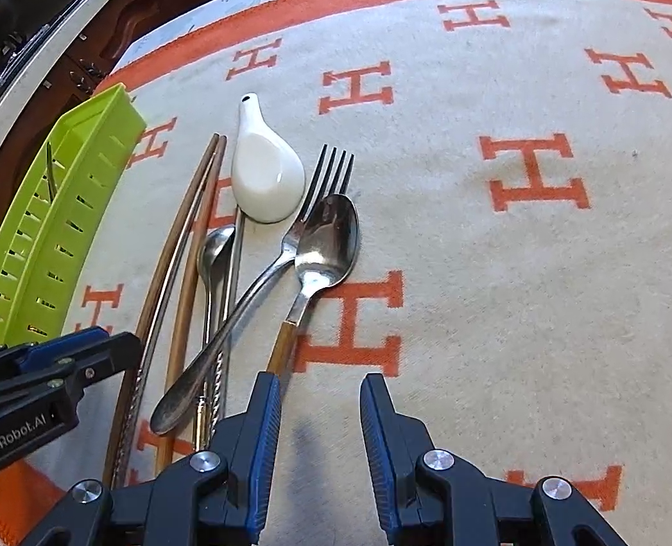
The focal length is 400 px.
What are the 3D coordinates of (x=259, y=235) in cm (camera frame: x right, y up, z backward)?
(-4.0, 2.0, -20.2)

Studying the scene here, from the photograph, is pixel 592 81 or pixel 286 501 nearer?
pixel 286 501

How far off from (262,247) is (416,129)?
10.2 cm

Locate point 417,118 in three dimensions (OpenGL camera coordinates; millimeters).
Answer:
(45, 84, -199)

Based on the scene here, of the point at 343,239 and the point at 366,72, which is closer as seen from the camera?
the point at 343,239

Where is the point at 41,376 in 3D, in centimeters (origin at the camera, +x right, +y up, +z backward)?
(-11.6, -4.0, -11.9)

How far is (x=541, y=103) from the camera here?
17.7 centimetres

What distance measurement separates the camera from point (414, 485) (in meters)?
0.07

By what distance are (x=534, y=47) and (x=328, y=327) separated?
211mm

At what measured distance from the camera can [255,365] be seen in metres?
0.17

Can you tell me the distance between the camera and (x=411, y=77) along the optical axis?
0.707 feet

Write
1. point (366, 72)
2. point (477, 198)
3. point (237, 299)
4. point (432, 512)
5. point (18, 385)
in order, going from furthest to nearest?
1. point (366, 72)
2. point (237, 299)
3. point (477, 198)
4. point (18, 385)
5. point (432, 512)

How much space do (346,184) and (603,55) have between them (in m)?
0.19

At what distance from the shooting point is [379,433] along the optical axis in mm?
91

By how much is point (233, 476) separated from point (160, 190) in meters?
0.23

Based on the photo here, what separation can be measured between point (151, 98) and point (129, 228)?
0.543 feet

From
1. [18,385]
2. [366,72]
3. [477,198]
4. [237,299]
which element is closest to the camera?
[18,385]

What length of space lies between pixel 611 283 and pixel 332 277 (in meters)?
0.12

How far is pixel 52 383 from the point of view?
0.11m

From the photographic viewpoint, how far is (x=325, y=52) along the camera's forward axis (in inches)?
10.07

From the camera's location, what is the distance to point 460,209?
0.17m

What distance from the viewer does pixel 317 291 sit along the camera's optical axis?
0.17 meters

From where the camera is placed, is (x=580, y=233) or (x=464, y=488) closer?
(x=464, y=488)
